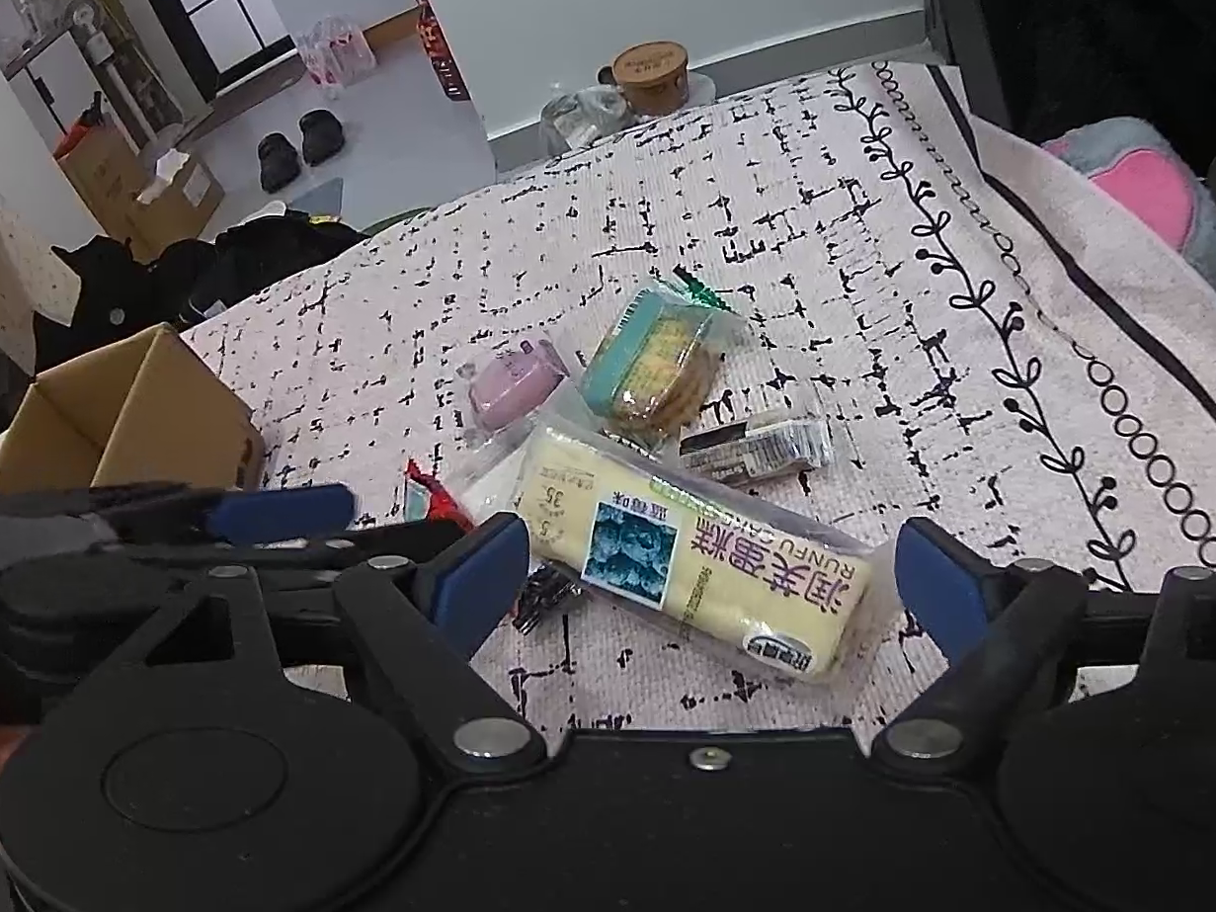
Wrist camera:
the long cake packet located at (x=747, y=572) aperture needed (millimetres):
44
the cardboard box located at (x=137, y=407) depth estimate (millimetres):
267
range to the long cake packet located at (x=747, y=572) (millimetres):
203
